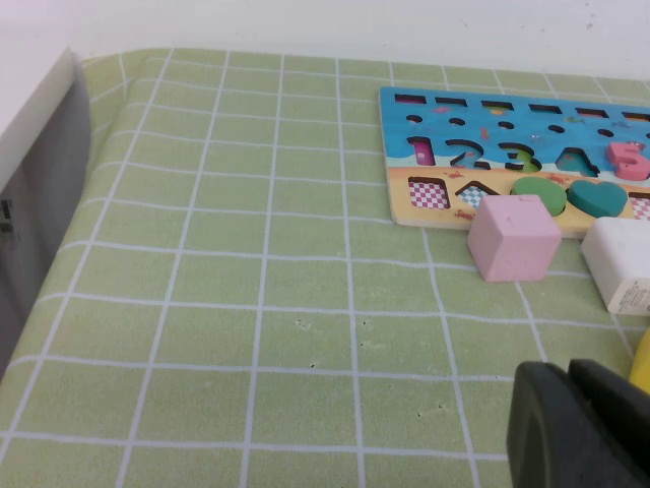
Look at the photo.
<question>Roughly how far is the point at x=243, y=273 from the point at x=197, y=191 in the actual scene in centimeters? Round it. Reply in plain English.</question>
<answer>As the crow flies, the point at x=243, y=273 to the point at x=197, y=191 is 9 cm.</answer>
<question>What is the Euclidean distance between the point at x=338, y=42 and the point at x=30, y=320 in centimeters? Round it. Reply in plain English.</question>
<answer>Between the point at x=338, y=42 and the point at x=30, y=320, the distance is 39 cm.</answer>
<question>So is the point at x=398, y=189 further from the camera than 20 cm, would you say? Answer yes or no.</question>
<answer>Yes.</answer>
<question>depth check: the point at x=109, y=275 vs the point at x=338, y=42, which is farther
Reply in plain English.</question>
<answer>Given the point at x=109, y=275 and the point at x=338, y=42, the farther one from the lens is the point at x=338, y=42.</answer>
<question>Give me the depth of the point at x=93, y=47. Use centimeters. Round it. Reply in plain English.</question>
<answer>Seen from the camera, the point at x=93, y=47 lies at a depth of 58 cm.</answer>
<question>does the point at x=243, y=273 sit further than 80 cm away from the lens
Answer yes or no.</question>
<answer>No.</answer>
<question>what's the real distance the point at x=109, y=275 to the point at x=93, y=47
Use centimeters. Round it. Reply in plain English.</question>
<answer>From the point at x=109, y=275 to the point at x=93, y=47 it is 34 cm.</answer>
<question>Is the point at x=197, y=191 nearer the camera than the point at x=30, y=320, or is it the reverse? Reply in plain English.</question>
<answer>Of the two, the point at x=197, y=191 and the point at x=30, y=320, the one nearest the camera is the point at x=30, y=320.</answer>
